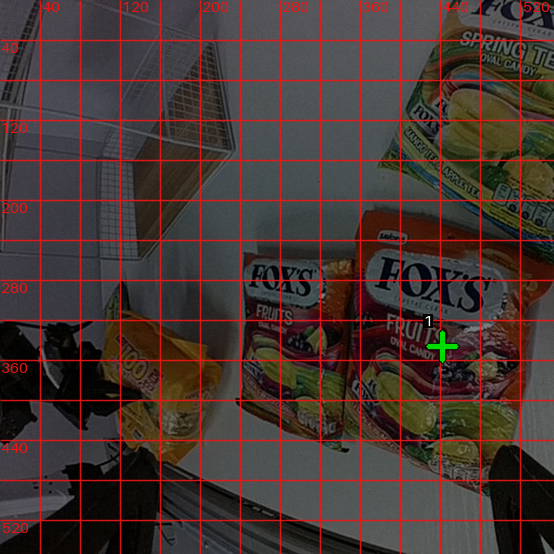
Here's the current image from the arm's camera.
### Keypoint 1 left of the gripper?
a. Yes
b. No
b

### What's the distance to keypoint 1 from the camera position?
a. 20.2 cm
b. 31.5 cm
a

